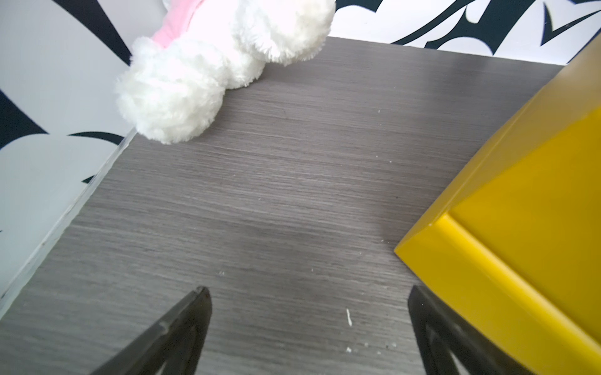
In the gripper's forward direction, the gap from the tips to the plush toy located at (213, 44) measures 17.9 centimetres.
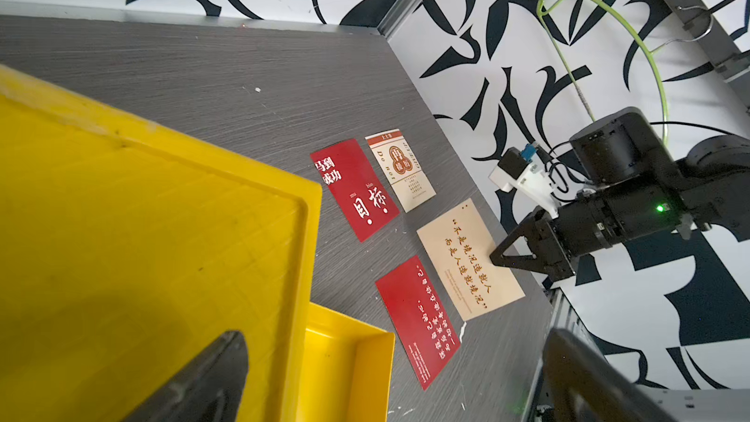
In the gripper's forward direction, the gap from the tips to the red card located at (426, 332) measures 24.1 centimetres.
